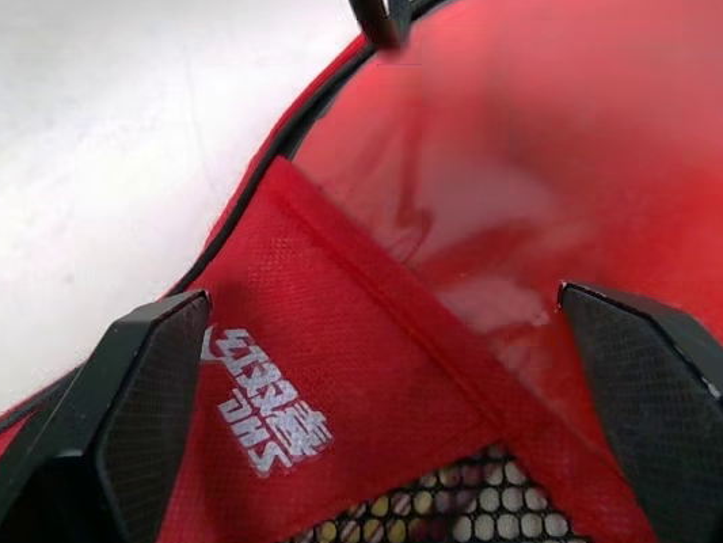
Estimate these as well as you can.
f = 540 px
### Tell me which of the spot at pixel (605,371) and the spot at pixel (347,80) is more distant from the lens.
the spot at pixel (347,80)

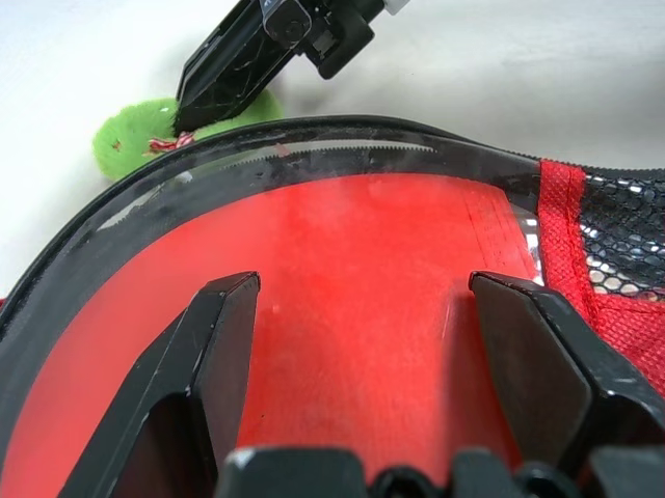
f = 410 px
### Tell me which of the spot at pixel (403,293) and the case at (311,156) is more distant from the lens.
the case at (311,156)

